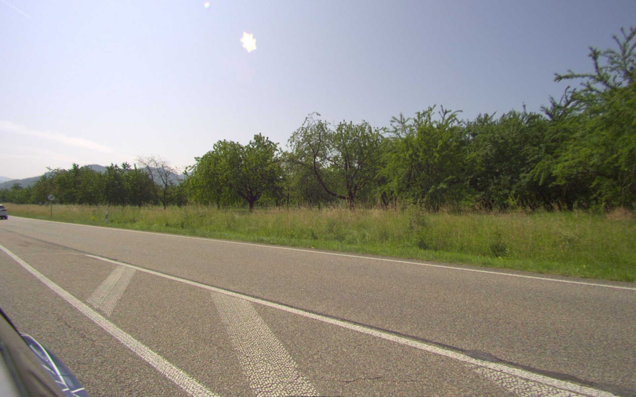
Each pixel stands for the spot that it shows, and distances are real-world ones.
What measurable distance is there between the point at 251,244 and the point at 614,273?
9.41m

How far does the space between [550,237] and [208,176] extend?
2243 centimetres

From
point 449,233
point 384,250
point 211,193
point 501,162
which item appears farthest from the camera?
point 211,193

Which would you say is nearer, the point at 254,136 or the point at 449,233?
the point at 449,233

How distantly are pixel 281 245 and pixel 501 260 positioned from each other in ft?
21.5

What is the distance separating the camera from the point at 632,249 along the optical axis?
25.5 feet

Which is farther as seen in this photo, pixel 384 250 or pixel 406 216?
pixel 406 216

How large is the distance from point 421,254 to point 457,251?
5.57ft

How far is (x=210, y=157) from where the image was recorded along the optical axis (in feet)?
94.9

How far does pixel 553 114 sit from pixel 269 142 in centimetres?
2264

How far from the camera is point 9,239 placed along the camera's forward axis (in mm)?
14542

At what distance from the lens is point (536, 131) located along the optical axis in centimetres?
2222

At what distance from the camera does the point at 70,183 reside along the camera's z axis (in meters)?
63.6

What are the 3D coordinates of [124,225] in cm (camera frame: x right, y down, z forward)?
(-1193, 173, 2087)

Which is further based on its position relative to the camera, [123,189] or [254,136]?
[123,189]

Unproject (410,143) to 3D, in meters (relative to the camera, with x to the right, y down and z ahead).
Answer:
(5.85, -3.14, 19.76)

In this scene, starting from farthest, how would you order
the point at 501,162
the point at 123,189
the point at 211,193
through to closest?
the point at 123,189
the point at 211,193
the point at 501,162

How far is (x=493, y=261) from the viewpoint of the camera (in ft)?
24.7

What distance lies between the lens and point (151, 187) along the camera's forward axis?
221ft

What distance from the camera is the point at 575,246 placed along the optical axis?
848 centimetres

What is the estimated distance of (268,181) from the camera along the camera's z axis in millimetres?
29293

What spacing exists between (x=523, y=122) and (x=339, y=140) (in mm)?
13083

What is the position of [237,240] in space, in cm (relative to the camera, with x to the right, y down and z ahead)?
(-296, 163, 1285)
